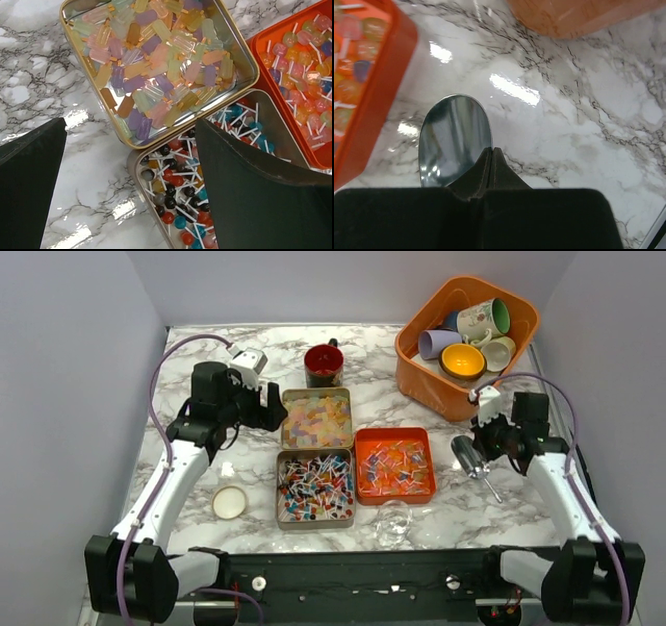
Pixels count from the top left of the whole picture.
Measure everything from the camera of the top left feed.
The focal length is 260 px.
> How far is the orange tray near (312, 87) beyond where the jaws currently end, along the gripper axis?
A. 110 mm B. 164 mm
B
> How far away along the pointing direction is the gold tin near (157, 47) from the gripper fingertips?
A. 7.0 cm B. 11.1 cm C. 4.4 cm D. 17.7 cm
D
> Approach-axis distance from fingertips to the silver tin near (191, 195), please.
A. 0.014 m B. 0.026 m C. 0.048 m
B
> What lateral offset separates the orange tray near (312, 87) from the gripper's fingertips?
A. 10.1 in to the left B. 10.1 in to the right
B
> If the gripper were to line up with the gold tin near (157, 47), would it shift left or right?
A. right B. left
A
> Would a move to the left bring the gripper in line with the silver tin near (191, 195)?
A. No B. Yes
A
